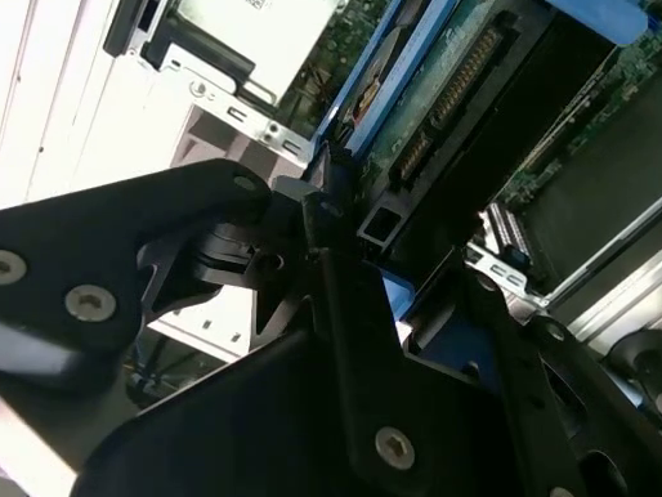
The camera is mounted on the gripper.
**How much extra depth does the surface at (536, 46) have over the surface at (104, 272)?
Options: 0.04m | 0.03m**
0.03m

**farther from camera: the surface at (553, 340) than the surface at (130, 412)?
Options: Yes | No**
Yes

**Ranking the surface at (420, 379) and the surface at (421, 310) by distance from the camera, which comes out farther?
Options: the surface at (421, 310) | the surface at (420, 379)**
the surface at (421, 310)

